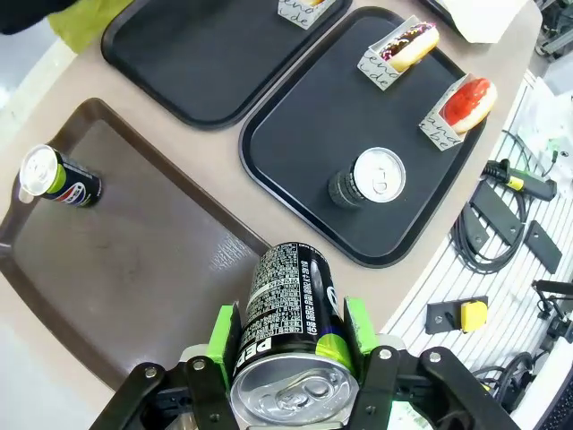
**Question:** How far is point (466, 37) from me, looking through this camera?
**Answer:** 15.2 inches

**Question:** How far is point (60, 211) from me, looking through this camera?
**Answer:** 14.0 inches

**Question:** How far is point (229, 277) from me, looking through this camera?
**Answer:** 15.2 inches

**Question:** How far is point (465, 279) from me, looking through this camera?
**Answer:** 23.7 inches

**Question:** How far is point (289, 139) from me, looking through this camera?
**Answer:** 15.6 inches

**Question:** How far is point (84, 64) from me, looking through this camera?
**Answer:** 14.1 inches

